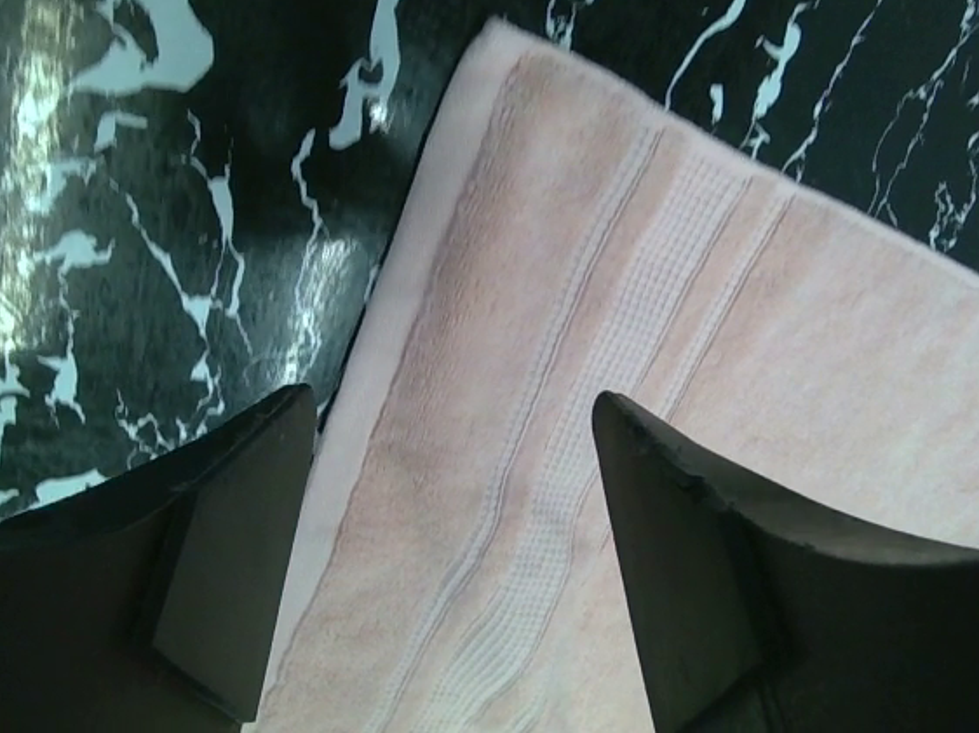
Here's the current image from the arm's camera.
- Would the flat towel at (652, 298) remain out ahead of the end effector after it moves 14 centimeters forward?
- nope
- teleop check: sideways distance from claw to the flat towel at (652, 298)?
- 6.9 centimeters right
